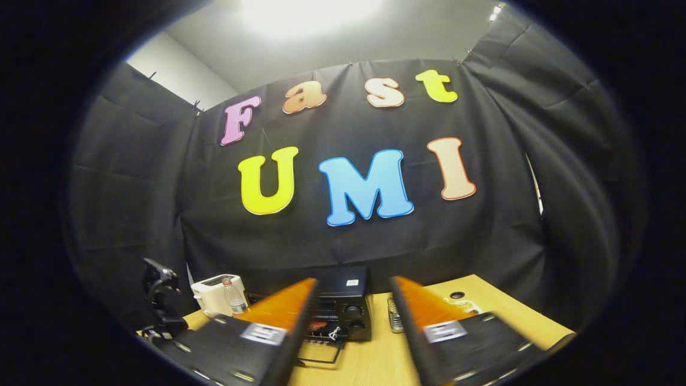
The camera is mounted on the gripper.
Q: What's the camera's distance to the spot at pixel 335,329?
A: 13.9 inches.
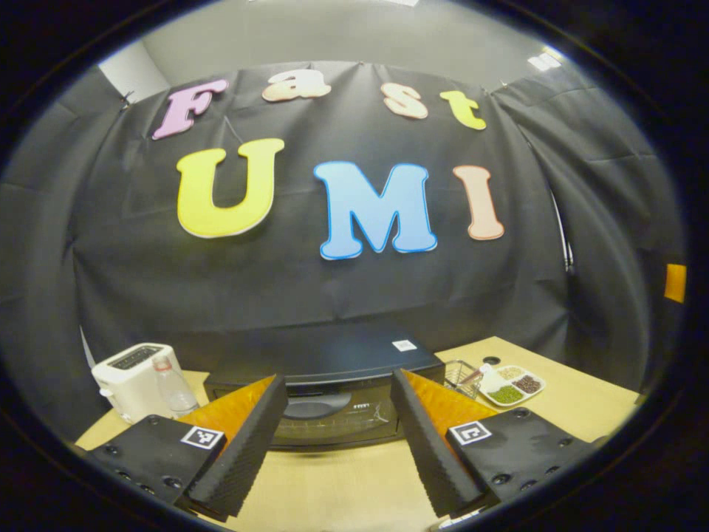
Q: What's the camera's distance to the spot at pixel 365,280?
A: 27.5 inches.
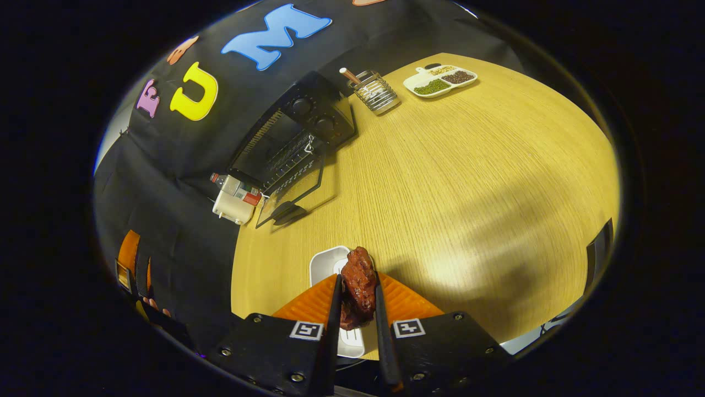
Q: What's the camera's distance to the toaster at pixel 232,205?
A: 20.6 inches.
